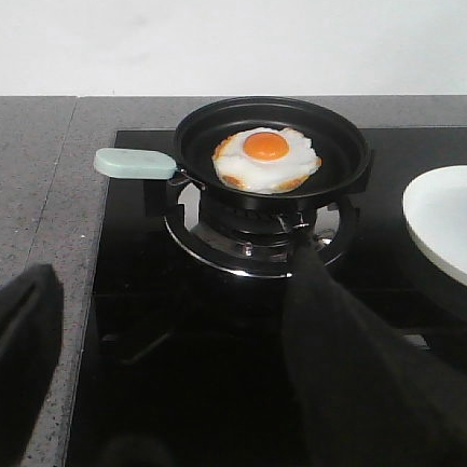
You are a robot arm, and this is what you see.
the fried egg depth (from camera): 453 millimeters.
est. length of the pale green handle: 62 millimeters.
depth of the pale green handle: 374 millimeters.
